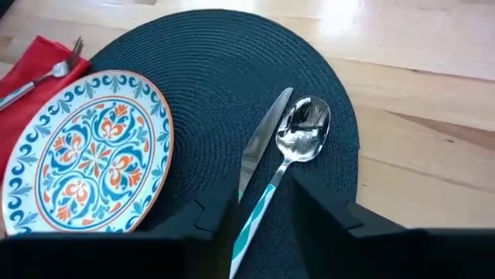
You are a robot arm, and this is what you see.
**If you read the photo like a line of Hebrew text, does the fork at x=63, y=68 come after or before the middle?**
after

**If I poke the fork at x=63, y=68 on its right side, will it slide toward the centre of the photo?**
no

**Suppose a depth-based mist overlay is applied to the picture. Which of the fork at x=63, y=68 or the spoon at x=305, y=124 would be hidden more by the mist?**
the fork

